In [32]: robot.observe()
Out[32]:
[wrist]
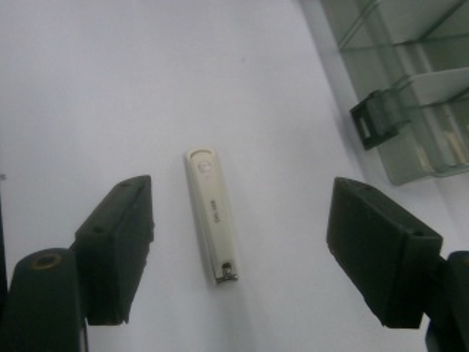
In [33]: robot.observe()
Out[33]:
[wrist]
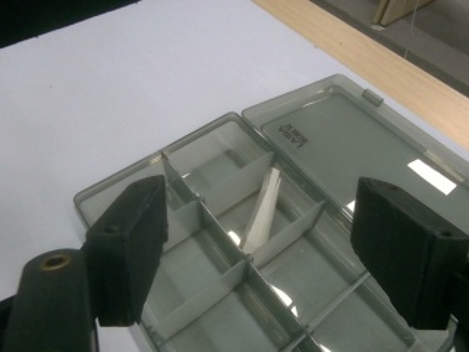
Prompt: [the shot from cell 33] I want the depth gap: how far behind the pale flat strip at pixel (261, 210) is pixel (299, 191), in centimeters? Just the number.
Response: 3.5

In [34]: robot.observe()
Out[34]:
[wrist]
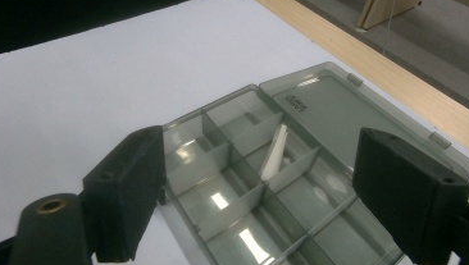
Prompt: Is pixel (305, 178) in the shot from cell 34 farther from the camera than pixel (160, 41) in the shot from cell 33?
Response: No

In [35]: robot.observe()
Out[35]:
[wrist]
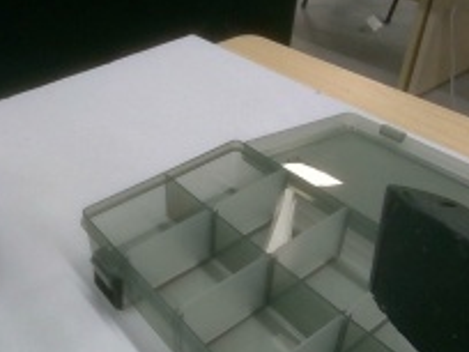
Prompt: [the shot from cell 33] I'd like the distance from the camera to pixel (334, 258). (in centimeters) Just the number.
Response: 22.3

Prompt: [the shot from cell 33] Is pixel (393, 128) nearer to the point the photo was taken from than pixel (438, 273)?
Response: No

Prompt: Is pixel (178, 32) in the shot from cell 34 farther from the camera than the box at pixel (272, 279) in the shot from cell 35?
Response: Yes

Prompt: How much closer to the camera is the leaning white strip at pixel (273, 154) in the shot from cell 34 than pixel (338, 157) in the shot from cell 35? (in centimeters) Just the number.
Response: 15.3

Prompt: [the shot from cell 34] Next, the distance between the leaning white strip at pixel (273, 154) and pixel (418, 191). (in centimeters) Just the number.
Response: 19.2

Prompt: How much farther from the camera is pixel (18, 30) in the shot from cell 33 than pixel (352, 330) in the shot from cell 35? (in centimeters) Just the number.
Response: 17.1

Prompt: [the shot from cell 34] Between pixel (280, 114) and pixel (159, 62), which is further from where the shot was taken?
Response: pixel (159, 62)

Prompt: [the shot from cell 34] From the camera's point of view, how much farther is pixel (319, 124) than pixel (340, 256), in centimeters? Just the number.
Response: 7.9

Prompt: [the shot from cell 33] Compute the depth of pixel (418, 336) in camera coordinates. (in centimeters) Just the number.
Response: 19.6

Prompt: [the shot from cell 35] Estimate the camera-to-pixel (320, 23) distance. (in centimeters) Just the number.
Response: 260.8

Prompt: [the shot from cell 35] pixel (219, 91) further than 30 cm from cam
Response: Yes

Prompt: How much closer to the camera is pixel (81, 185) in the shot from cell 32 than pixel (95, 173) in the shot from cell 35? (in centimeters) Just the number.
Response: 23.9

